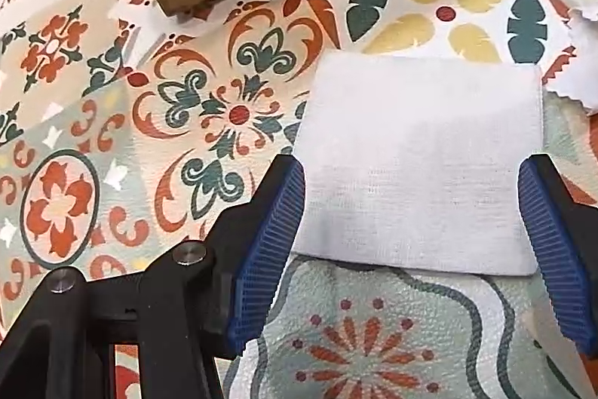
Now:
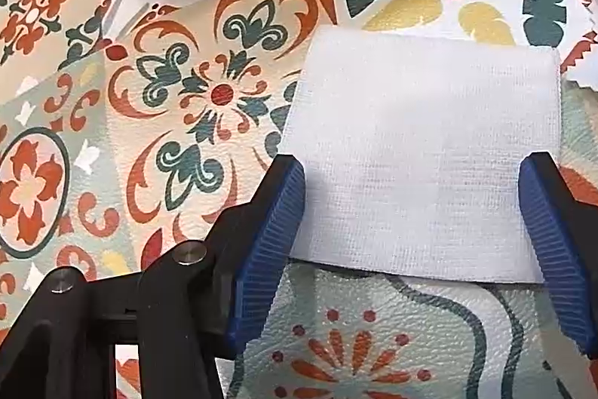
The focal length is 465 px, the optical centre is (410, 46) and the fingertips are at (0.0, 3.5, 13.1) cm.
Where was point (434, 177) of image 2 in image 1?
[429, 180]
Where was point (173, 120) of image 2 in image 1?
[195, 139]
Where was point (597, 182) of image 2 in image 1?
[577, 181]
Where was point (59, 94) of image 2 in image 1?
[85, 119]
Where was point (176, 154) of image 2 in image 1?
[200, 169]
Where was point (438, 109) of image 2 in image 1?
[432, 121]
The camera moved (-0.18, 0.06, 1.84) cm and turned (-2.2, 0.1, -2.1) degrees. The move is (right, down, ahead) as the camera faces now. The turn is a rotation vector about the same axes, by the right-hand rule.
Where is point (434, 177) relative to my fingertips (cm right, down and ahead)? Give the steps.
Match in image 1: (429, 180)
Lens distortion: small
Corrected for the turn = (429, 180) rotated by (2.2, -0.1, 2.1) degrees = (423, 161)
Parallax in y = 161 - 177 = -16 px
Pixels from centre = 161 - 46 = 115 px
Depth = (focal length · move down - pixels from centre · move ahead) / parallax = (465 · 0.06 - 115 · 1.84) / (-16) = (27.9 - 211.6) / (-16) = -183.7 / (-16) = 11.5 cm
Right of the camera = (x - centre x) · depth / focal length = (434 - 410) · 11.5 / 465 = 0.6 cm
Down from the camera = (y - centre y) · depth / focal length = (177 - 46) · 11.5 / 465 = 3.2 cm
From the fingertips = (right, down, depth) - fingertips = (0.6, 3.2, 11.5) - (0.0, 3.5, 13.1) = (0.6, -0.3, -1.6) cm
Would closing now pinch that exact spot? yes
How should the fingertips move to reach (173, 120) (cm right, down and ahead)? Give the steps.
Match in image 1: (195, 139)
Lens distortion: too large to triangulate
Depth ≈ 14.0 cm
Right of the camera ≈ -7.9 cm
Down from the camera ≈ 2.5 cm
From the fingertips = (right, down, depth) - fingertips = (-7.9, 2.5, 14.0) - (0.0, 3.5, 13.1) = (-7.9, -1.0, 0.9) cm
Would closing now pinch that exact spot? no
